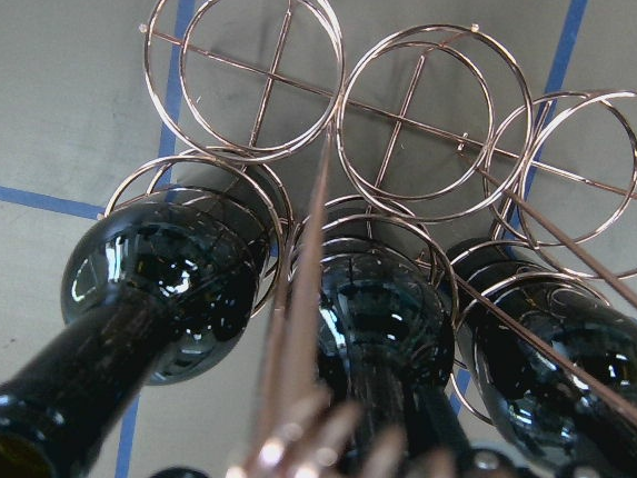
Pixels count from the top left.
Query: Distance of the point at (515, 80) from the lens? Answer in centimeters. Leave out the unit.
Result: 31.7
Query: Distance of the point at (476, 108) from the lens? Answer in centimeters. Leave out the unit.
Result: 32.3
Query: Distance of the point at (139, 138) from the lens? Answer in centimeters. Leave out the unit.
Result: 33.9
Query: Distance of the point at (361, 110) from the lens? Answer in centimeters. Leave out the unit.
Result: 32.7
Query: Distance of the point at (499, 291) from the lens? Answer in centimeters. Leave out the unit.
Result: 26.0
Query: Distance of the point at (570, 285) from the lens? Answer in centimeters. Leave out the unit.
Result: 25.8
